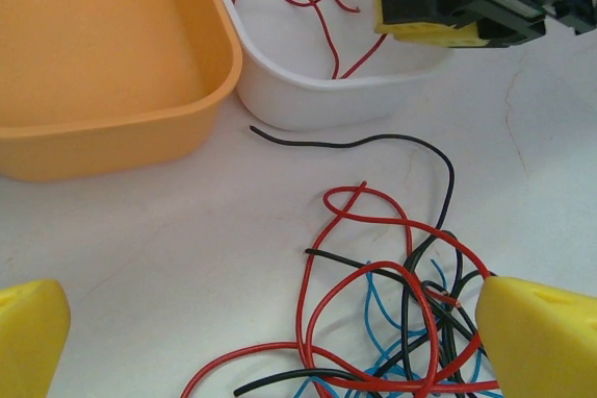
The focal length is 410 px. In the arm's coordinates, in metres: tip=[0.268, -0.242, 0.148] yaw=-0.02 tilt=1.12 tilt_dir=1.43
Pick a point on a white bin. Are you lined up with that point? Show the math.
White bin: at (316, 112)
Spot straight below the gripper: (205, 385)
Error right in the image ≈ 0.055 m
Error up in the image ≈ 0.154 m
Image right, in the arm's axes = (cos(yaw), sin(yaw)) = (cos(-0.02), sin(-0.02)) = (1.000, -0.020)
Image up, in the arm's axes = (-sin(yaw), cos(yaw)) = (0.020, 1.000)
Move = error right * image right + error up * image up = 0.055 * (1.000, -0.020) + 0.154 * (0.020, 1.000) = (0.058, 0.153) m
Goal = tip + move = (0.268, -0.242) + (0.058, 0.153) = (0.326, -0.089) m
Distance to move = sqrt(0.058^2 + 0.153^2) = 0.164 m
Lined up (within 0.02 m)? 0.164 >= 0.02, so no
